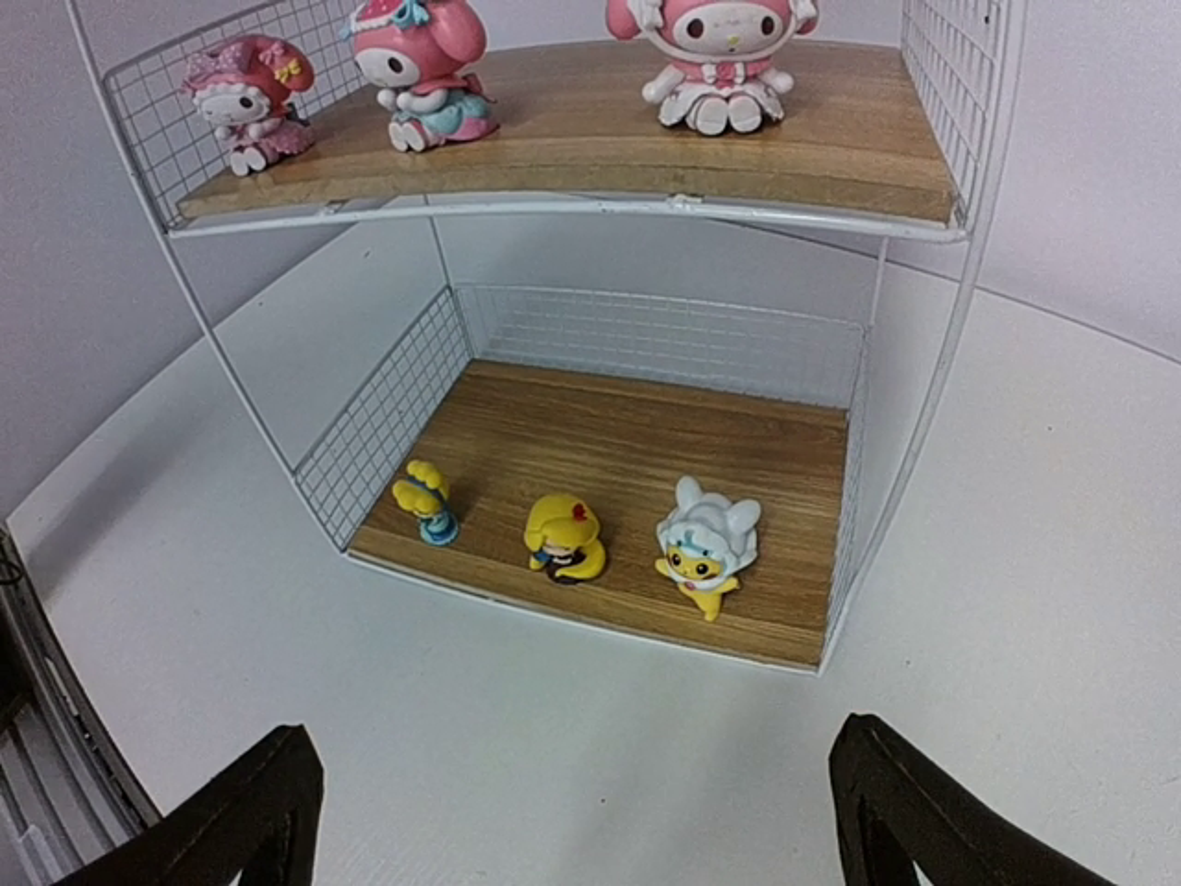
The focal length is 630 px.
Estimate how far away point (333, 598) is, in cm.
37.3
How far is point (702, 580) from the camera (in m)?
0.29
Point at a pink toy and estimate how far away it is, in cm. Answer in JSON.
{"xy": [240, 82], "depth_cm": 18.9}
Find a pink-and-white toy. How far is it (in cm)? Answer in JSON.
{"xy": [412, 45], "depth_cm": 15.6}
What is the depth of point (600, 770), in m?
0.28
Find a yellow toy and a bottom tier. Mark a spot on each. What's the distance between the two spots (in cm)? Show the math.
Yellow toy: at (563, 526), depth ≈ 31.1 cm
Bottom tier: at (513, 434), depth ≈ 43.4 cm
Gap in the image plane ≈ 6.0 cm
Depth gap = 43.4 - 31.1 = 12.3 cm
Straight-line distance = √(gap in the image plane² + depth gap²) = √(6.0² + 12.3²) = 13.7 cm
